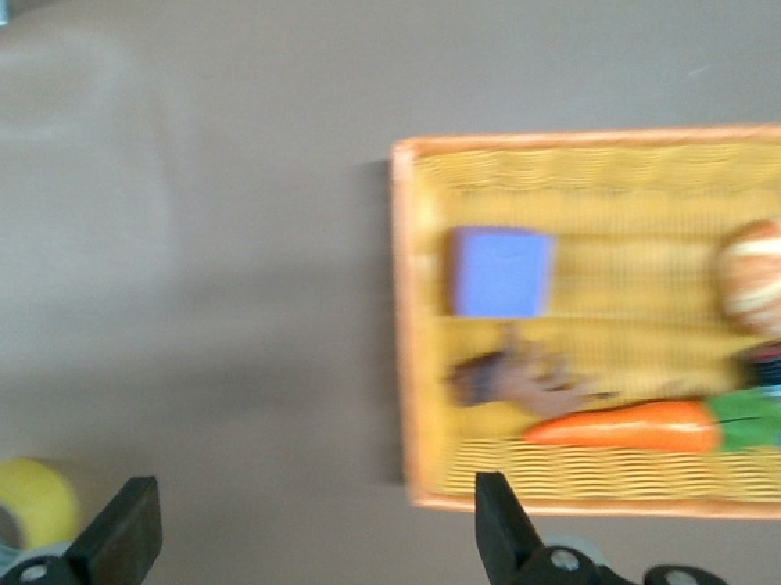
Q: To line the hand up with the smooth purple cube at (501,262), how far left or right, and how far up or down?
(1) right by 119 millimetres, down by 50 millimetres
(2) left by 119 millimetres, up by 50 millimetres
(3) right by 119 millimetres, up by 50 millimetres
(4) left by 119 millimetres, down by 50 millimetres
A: 3
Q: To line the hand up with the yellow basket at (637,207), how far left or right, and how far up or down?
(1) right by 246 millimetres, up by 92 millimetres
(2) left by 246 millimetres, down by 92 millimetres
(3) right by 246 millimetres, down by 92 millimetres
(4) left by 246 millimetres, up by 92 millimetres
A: 1
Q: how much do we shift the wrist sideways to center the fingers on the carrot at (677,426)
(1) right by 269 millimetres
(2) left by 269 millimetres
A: 1
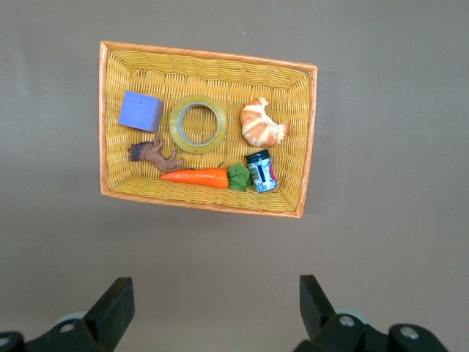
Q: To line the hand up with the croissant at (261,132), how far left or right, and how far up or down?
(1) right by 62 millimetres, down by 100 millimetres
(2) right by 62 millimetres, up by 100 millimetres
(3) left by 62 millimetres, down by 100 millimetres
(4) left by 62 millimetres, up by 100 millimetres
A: 2
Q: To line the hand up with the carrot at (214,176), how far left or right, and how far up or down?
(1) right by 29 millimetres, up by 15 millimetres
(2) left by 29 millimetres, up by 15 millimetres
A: 2
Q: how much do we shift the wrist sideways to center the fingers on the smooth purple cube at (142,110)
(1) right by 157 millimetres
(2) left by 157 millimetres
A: 2
